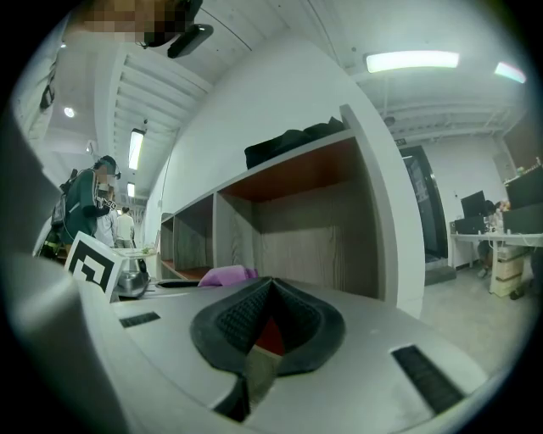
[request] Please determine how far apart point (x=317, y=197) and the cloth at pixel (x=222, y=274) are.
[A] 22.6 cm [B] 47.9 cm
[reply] A
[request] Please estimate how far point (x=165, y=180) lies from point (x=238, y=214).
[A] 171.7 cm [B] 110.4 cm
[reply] A
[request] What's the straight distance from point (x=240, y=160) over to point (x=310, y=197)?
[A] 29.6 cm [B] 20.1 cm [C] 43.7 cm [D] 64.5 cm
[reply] A
